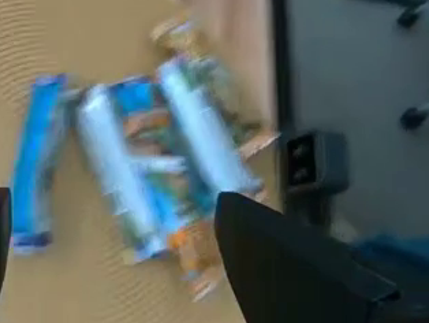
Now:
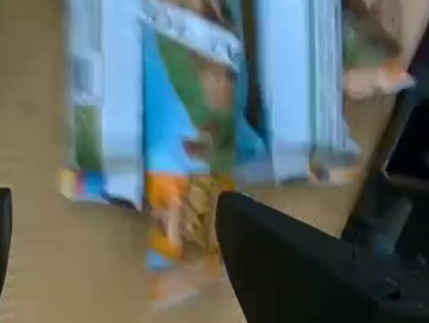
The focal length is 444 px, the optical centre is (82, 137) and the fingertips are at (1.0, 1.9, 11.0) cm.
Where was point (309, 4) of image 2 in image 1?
[206, 124]
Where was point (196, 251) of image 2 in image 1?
[206, 264]
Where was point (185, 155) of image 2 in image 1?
[178, 219]
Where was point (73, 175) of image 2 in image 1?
[128, 252]
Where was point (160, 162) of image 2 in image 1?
[168, 226]
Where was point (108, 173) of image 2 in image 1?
[146, 242]
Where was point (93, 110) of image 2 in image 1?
[127, 214]
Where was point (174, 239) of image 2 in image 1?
[193, 260]
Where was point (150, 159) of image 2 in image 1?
[162, 227]
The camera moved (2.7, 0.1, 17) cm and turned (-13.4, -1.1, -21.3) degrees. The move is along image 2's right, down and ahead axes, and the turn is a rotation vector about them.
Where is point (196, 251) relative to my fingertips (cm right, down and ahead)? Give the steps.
Match in image 1: (206, 264)
Lens distortion: small
Corrected for the turn = (206, 264) rotated by (13.4, 1.1, 21.3) degrees = (175, 195)
Parallax in y = 195 - 251 = -56 px
Pixels from centre = 195 - 137 = 58 px
Depth = (focal length * move down - pixels from centre * move ahead) / parallax = (444 * 0.1 - 58 * 17) / (-56) = (44.4 - 986) / (-56) = -941.6 / (-56) = 16.8 cm
Right of the camera = (x - centre x) * depth / focal length = (196 - 82) * 16.8 / 444 = 4.3 cm
Down from the camera = (y - centre y) * depth / focal length = (251 - 137) * 16.8 / 444 = 4.3 cm
Offset = (right, down, depth) - fingertips = (4.3, 4.3, 16.8) - (1.0, 1.9, 11.0) = (3.3, 2.4, 5.8) cm
Would the fingertips close on that exact spot? no
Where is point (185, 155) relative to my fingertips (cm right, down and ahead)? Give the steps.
Match in image 1: (178, 219)
Lens distortion: small
Corrected for the turn = (178, 219) rotated by (13.4, 1.1, 21.3) degrees = (168, 147)
Parallax in x = 168 - 185 = -17 px
Pixels from centre = 168 - 82 = 86 px
Depth = (focal length * move right - pixels from centre * move ahead) / parallax = (444 * 2.7 - 86 * 17) / (-17) = (1198.8 - 1462) / (-17) = -263.2 / (-17) = 15.5 cm
Right of the camera = (x - centre x) * depth / focal length = (185 - 82) * 15.5 / 444 = 3.6 cm
Down from the camera = (y - centre y) * depth / focal length = (155 - 137) * 15.5 / 444 = 0.6 cm
Offset = (right, down, depth) - fingertips = (3.6, 0.6, 15.5) - (1.0, 1.9, 11.0) = (2.6, -1.3, 4.5) cm
Would the fingertips close on that exact spot? no
